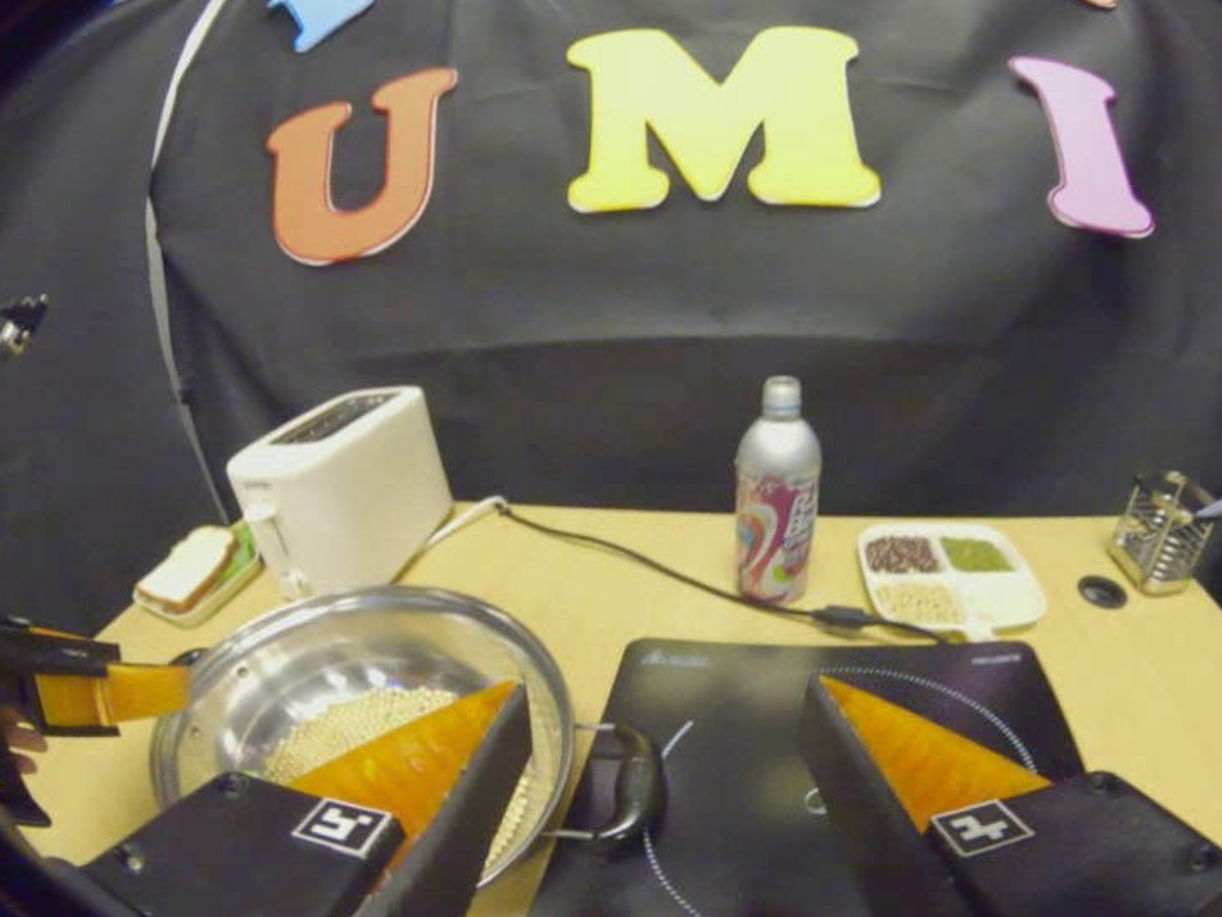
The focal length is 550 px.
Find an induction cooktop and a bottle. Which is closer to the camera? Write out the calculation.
Induction cooktop: at (759, 810), depth ≈ 21.6 cm
Bottle: at (778, 491), depth ≈ 40.0 cm
Compare the depths: 21.6 < 40.0
Closer to the camera: induction cooktop
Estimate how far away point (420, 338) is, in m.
0.66
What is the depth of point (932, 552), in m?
0.47
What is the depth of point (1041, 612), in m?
0.37
